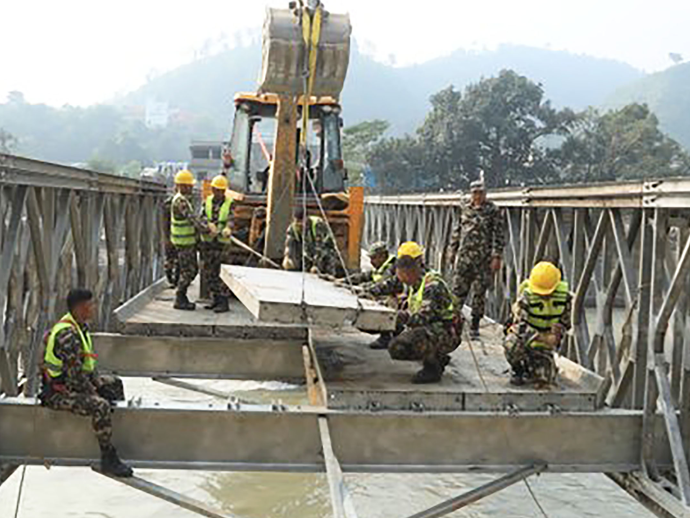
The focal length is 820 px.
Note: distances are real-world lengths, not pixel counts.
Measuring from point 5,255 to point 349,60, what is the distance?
420 centimetres

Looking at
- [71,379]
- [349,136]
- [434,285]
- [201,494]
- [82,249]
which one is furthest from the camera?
[349,136]

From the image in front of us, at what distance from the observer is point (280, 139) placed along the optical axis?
898 cm

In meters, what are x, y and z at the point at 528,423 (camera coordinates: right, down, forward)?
(1.23, 1.10, 5.60)

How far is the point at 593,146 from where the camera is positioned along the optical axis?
46858 millimetres

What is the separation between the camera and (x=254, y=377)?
27.8 feet

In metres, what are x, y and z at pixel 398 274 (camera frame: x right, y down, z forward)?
(0.46, 0.13, 7.11)

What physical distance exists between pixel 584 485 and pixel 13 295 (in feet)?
32.6

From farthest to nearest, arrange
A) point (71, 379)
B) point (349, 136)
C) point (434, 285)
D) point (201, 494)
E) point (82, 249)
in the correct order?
point (349, 136), point (201, 494), point (82, 249), point (434, 285), point (71, 379)

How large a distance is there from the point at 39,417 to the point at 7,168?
1677 mm

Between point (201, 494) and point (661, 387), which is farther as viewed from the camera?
point (201, 494)

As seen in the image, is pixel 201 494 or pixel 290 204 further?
pixel 201 494

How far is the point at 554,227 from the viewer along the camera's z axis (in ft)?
25.9

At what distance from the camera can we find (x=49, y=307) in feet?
23.5

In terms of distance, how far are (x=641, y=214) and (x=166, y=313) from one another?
18.0ft

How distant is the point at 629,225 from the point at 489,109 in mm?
41117

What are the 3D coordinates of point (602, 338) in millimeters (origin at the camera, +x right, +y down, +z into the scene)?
(2179, 670, 7045)

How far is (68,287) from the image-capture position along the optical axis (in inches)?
336

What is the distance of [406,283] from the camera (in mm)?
7032

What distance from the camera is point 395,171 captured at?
156 feet

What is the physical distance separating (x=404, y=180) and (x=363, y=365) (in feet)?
134

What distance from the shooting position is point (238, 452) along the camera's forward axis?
18.0 ft

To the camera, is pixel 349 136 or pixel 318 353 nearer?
pixel 318 353
